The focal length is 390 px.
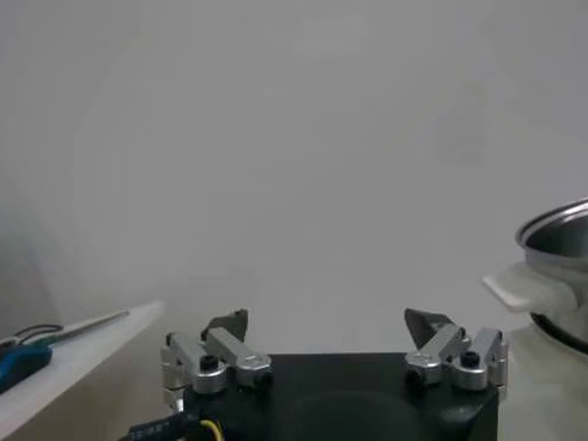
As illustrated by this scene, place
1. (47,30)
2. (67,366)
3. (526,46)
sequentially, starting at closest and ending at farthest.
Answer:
1. (67,366)
2. (526,46)
3. (47,30)

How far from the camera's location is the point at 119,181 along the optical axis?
0.669 m

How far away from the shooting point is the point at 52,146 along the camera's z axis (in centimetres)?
67.8

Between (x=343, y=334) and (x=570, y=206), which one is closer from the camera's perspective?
(x=570, y=206)

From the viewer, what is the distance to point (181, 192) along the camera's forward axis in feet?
2.159

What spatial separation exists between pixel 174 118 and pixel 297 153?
8.28 inches

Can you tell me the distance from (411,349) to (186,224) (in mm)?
430

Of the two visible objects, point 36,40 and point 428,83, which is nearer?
point 428,83

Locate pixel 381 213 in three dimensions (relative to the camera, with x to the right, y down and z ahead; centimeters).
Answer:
(13.9, -1.0, 62.1)

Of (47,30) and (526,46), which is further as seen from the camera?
(47,30)

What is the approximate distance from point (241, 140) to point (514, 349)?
1.557ft

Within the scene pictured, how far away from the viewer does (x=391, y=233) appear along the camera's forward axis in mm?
623

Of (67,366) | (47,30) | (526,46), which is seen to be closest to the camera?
(67,366)

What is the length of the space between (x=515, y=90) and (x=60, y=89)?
726 mm

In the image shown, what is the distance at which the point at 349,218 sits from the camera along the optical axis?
62.9 centimetres

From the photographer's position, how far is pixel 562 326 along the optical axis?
0.969ft

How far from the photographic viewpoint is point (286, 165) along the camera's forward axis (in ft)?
2.071

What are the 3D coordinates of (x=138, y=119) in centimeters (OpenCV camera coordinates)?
(-25.5, -16.6, 65.4)

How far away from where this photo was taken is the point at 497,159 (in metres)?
0.588

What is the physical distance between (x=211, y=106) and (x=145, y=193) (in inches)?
7.19

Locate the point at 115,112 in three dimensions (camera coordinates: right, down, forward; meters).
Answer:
(-0.294, -0.179, 0.658)

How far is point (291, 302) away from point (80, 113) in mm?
473

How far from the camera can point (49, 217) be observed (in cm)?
69.1
